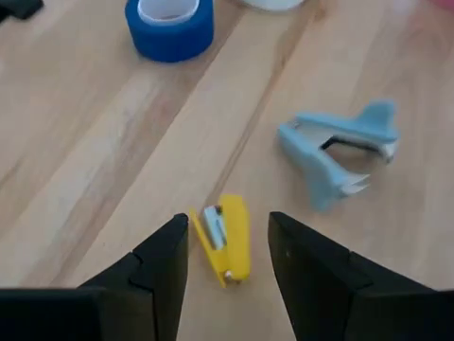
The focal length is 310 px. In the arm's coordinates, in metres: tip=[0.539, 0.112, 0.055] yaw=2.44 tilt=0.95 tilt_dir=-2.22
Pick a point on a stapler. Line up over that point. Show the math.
Stapler: pixel (224, 236)
Where the gripper would land: (226, 250)
Offset right in the image ≈ 0.000 m
Offset up in the image ≈ 0.006 m
Image right, in the arm's axes = (cos(yaw), sin(yaw)) = (cos(2.44), sin(2.44)) = (-0.764, 0.645)
Image up, in the arm's axes = (-sin(yaw), cos(yaw)) = (-0.645, -0.764)
Move = offset right × image right + offset up × image up = 0.000 × (-0.764, 0.645) + 0.006 × (-0.645, -0.764) = (-0.004, -0.005) m
Goal = tip + move = (0.539, 0.112) + (-0.004, -0.005) = (0.535, 0.107) m
Length of the move = √((-0.004)² + (-0.005)²) = 0.006 m
Lined up before the move (within 0.02 m)? 0.006 < 0.02, so yes
